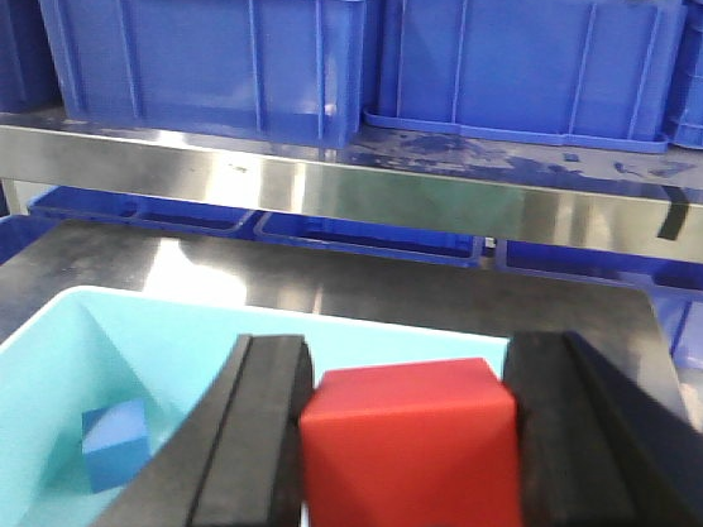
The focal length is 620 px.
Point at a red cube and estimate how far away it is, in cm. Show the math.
Pixel: (411, 444)
Edges: (303, 451), (516, 443)
Span in pixels = √((516 - 303)² + (451 - 443)²) = 213 px
Real span ≈ 3.3 cm
Distance = focal length × real span / span in pixels = 620 × 3.3 / 213 = 9.6 cm
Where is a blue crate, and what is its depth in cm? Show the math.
Pixel: (532, 62)
Edges: (383, 49), (671, 72)
Span in pixels = √((671 - 383)² + (72 - 49)²) = 289 px
Real span ≈ 32.0 cm
Distance = focal length × real span / span in pixels = 620 × 32.0 / 289 = 68.7 cm
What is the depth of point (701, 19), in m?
0.684
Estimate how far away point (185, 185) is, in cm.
61.9
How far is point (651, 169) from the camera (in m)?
0.662
